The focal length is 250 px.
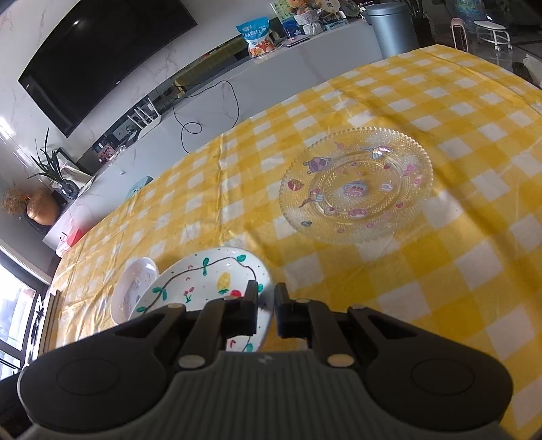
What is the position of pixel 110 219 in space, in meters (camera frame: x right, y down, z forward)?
(-0.361, -0.021, 0.510)

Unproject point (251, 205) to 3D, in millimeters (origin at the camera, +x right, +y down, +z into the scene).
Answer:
(-18, -26, 288)

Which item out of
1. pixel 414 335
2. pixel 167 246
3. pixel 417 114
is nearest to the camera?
pixel 414 335

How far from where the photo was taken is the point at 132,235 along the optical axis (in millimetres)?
397

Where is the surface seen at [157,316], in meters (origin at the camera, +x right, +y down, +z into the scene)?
(-0.039, 0.032, 0.081)

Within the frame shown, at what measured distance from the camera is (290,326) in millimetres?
91

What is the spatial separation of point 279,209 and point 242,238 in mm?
48

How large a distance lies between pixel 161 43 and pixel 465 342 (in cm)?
169.2

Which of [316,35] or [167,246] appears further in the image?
[316,35]

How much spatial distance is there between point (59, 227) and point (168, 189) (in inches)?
82.04

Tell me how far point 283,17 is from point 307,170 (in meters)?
1.52

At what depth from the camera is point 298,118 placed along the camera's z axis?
1.182 feet

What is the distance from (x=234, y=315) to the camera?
0.09 metres

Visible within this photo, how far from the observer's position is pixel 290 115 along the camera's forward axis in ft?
1.24

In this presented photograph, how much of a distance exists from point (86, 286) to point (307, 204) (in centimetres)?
43.7

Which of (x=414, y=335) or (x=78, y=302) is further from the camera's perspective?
(x=78, y=302)

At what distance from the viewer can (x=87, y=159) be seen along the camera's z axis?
1.63 metres

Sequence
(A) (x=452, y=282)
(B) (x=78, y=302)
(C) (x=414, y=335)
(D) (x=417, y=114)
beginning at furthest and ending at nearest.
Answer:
(B) (x=78, y=302) → (D) (x=417, y=114) → (A) (x=452, y=282) → (C) (x=414, y=335)

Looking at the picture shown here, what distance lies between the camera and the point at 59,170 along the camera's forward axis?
1.47 metres

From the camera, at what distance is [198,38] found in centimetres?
119.7

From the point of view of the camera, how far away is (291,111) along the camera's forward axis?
387mm

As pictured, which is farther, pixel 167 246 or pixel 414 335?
pixel 167 246

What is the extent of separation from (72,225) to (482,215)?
7.847 feet
